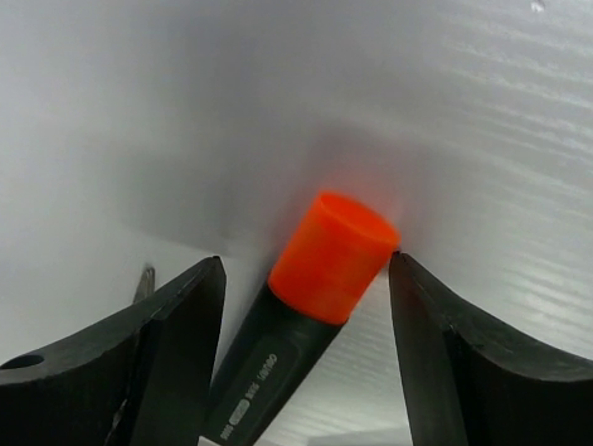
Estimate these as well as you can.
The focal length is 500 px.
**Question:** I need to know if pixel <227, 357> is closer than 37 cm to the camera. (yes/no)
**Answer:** yes

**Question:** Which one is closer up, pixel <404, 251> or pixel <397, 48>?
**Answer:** pixel <397, 48>

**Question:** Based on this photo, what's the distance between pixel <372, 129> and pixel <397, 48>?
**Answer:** about 2.2 cm

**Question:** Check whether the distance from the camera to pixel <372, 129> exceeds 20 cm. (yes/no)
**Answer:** no

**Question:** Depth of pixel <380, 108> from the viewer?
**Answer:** about 13.4 cm

